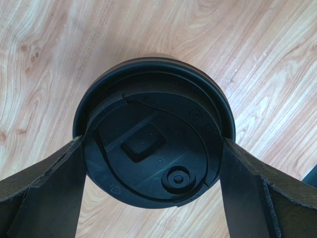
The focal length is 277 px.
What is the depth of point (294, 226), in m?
0.069
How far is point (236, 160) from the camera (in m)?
0.117
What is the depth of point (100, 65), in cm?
23.0
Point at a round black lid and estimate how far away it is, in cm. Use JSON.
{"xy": [155, 140], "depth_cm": 13.8}
